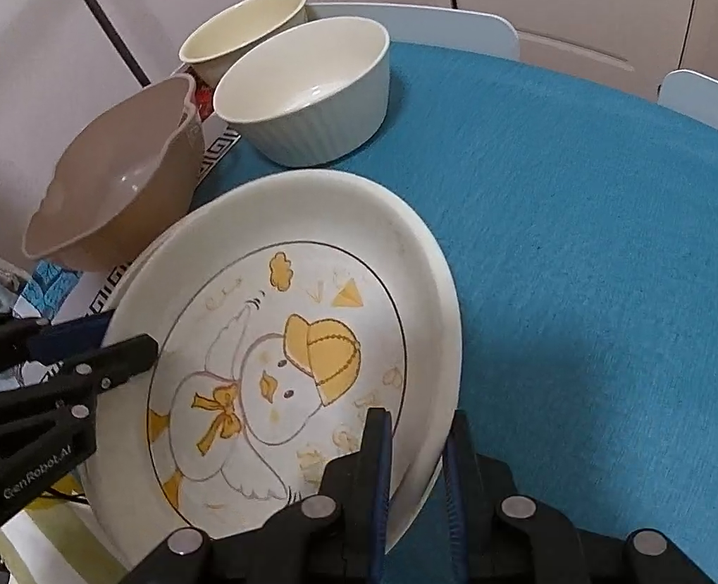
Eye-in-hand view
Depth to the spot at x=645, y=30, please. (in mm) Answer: 863
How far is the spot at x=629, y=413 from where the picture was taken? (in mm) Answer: 146
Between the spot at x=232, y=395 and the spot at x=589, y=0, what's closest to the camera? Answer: spot at x=232, y=395
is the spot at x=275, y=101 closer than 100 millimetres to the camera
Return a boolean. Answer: false
